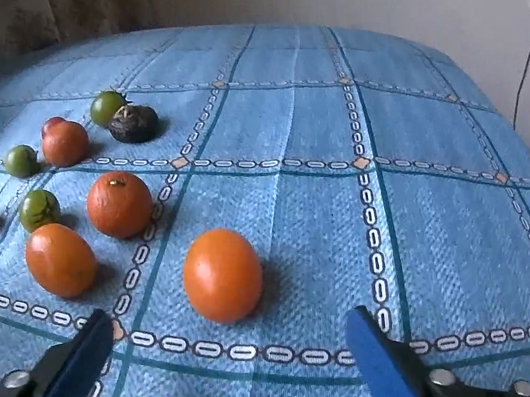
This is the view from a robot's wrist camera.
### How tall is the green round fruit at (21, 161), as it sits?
Its top is 0.027 metres up.

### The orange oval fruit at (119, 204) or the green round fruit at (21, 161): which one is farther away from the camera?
The green round fruit sits farther back.

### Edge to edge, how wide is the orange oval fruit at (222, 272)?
About 0.034 metres across.

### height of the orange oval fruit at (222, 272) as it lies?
It's 0.028 metres tall.

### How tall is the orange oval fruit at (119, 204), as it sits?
It's 0.032 metres tall.

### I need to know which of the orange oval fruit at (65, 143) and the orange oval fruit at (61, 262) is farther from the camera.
The orange oval fruit at (65, 143) is deeper.

